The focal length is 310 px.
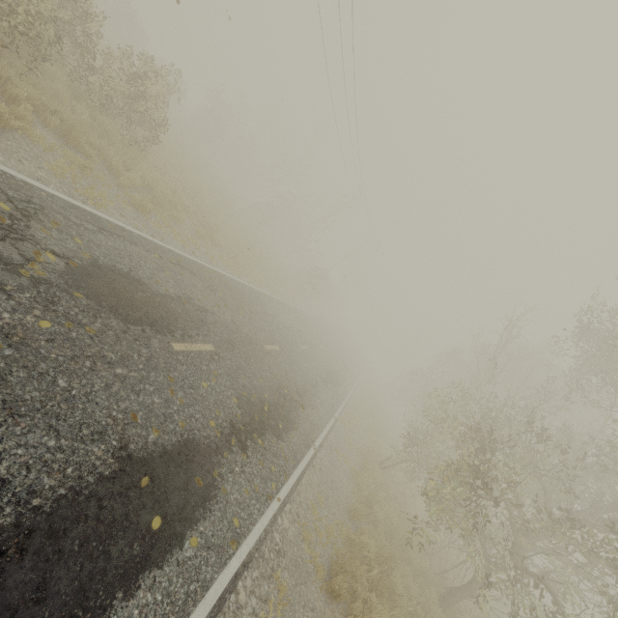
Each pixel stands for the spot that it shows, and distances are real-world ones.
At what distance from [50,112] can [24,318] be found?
7.66m

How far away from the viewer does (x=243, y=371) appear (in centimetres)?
826

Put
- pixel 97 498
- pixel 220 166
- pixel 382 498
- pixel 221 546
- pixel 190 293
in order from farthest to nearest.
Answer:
pixel 220 166 → pixel 382 498 → pixel 190 293 → pixel 221 546 → pixel 97 498

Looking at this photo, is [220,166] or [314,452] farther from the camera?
[220,166]

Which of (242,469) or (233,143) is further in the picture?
(233,143)

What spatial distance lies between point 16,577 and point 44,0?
36.4 ft

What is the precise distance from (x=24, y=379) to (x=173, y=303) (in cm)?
392

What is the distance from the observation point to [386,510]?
12.5 metres

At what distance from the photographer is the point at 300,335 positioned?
17516 millimetres

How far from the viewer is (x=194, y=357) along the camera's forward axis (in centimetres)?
655

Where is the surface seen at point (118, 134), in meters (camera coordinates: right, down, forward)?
(-6.71, -6.13, 10.87)

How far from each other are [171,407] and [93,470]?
1.65 metres

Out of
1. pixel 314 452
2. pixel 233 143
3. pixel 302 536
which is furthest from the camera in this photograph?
pixel 233 143

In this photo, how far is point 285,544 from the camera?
5930 mm

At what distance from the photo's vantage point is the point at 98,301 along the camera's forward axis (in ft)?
16.7

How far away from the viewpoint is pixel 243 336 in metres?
9.77

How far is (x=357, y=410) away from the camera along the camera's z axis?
20281 mm

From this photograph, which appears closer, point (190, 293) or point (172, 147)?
point (190, 293)

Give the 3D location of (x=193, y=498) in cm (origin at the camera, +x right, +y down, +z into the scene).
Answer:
(-166, 272, 443)

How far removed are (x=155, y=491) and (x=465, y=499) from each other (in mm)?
9455

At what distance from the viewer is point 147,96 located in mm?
11406

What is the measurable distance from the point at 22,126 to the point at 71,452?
7225mm
